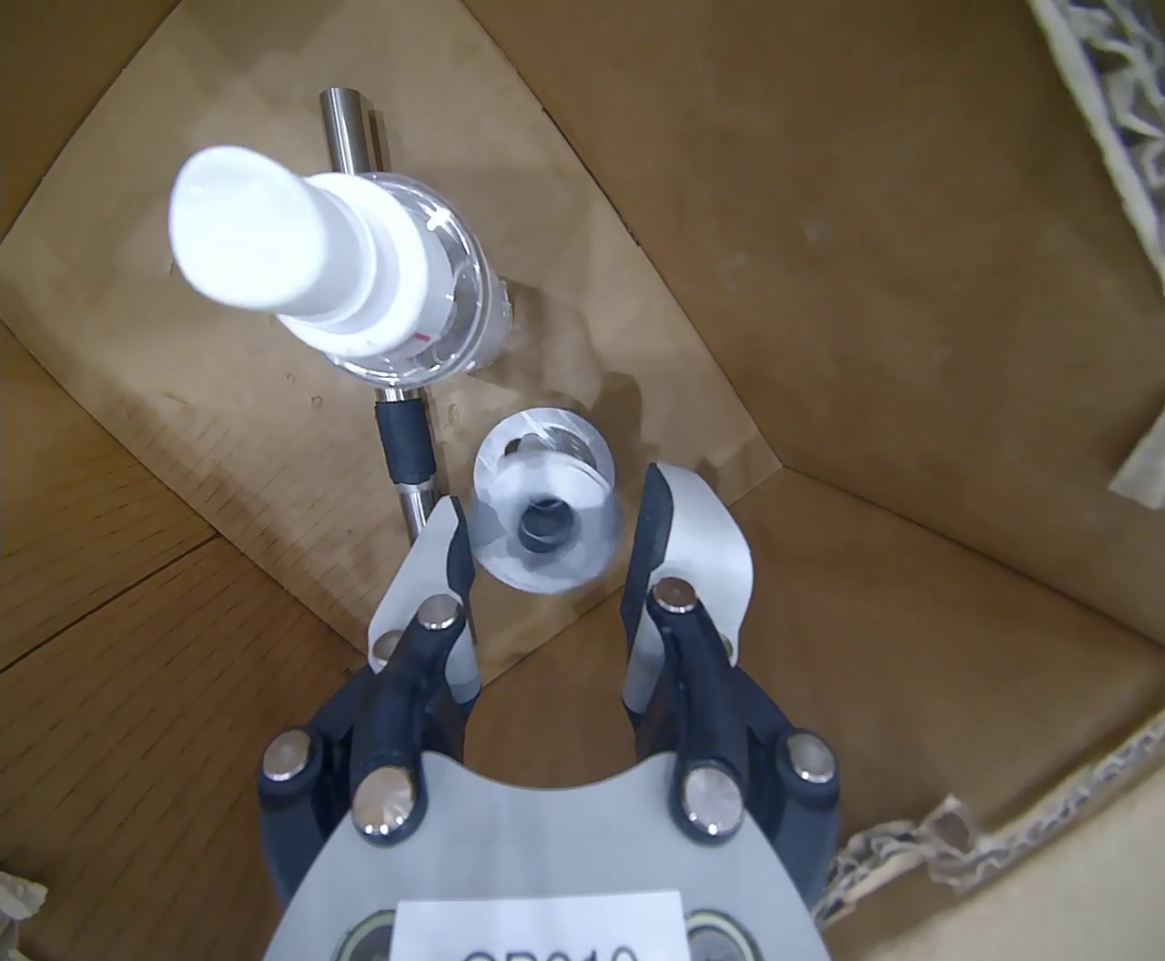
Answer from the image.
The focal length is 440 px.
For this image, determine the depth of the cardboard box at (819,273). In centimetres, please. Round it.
9 cm, roughly.
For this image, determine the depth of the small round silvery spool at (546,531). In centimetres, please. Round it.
14 cm, roughly.
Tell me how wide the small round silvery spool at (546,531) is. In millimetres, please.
The small round silvery spool at (546,531): about 45 mm.
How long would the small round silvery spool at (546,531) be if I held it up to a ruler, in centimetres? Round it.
around 6 cm
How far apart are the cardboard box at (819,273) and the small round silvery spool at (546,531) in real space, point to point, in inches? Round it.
approx 4 in
